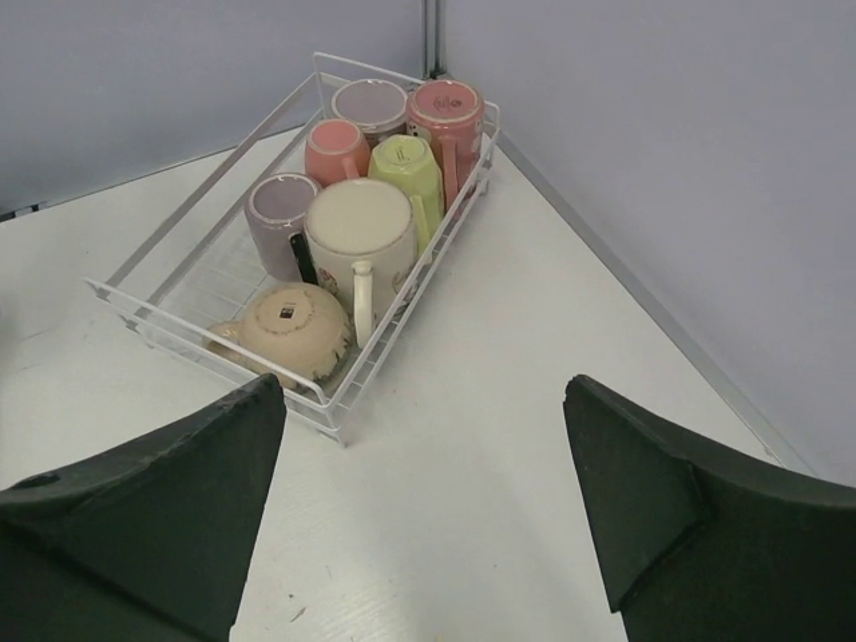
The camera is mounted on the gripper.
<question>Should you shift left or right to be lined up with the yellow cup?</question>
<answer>left</answer>
